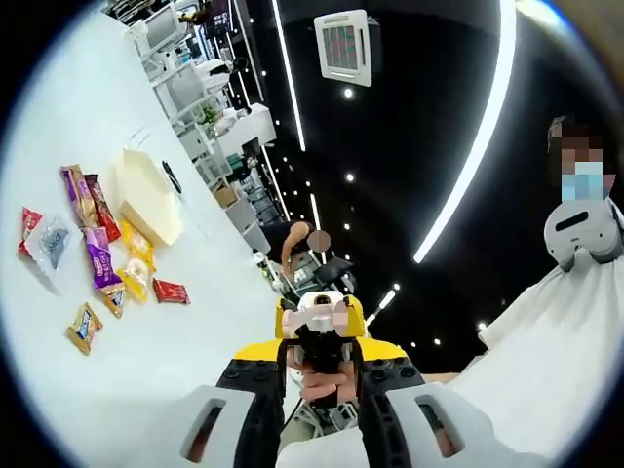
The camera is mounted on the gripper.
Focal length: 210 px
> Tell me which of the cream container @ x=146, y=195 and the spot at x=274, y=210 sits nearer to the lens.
the cream container @ x=146, y=195
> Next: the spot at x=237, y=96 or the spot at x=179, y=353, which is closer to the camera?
the spot at x=179, y=353
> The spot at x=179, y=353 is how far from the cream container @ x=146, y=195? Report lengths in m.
0.30 m
